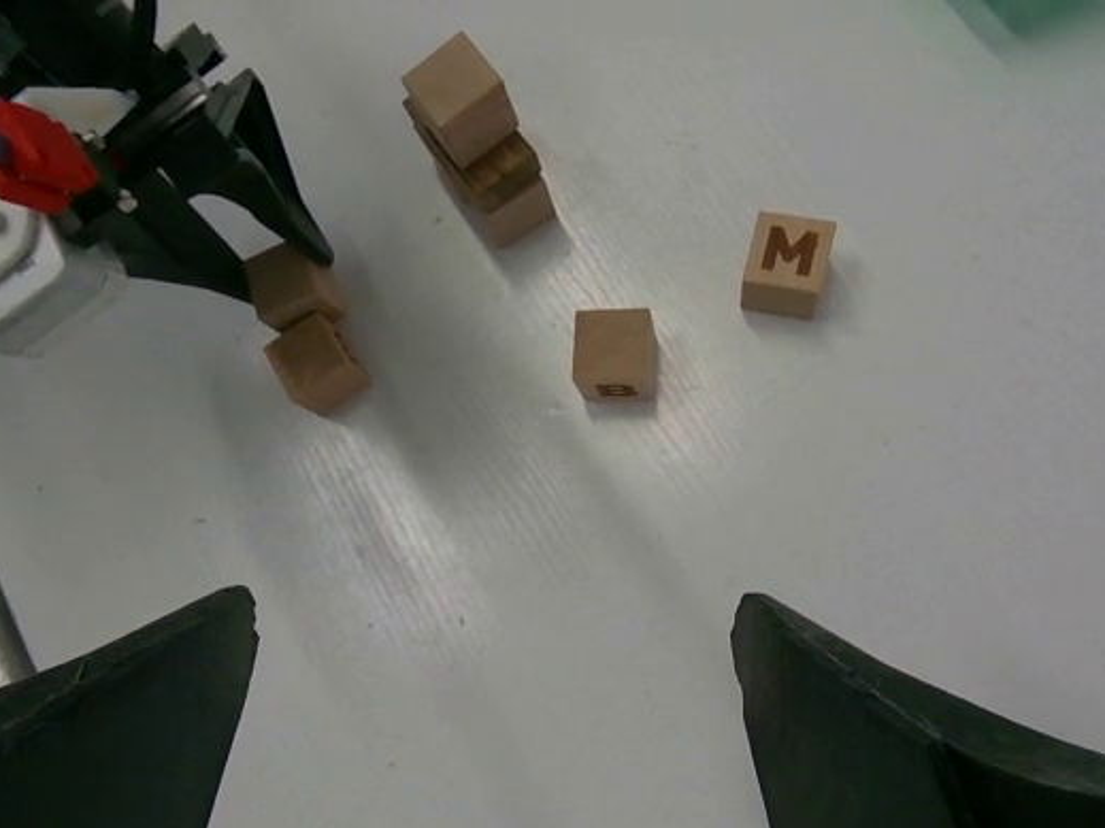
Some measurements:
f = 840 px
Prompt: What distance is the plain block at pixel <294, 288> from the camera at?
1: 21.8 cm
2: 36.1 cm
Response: 2

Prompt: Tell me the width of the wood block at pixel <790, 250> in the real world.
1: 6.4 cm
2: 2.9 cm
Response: 2

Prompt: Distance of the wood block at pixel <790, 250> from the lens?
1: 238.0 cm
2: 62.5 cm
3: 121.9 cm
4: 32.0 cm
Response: 4

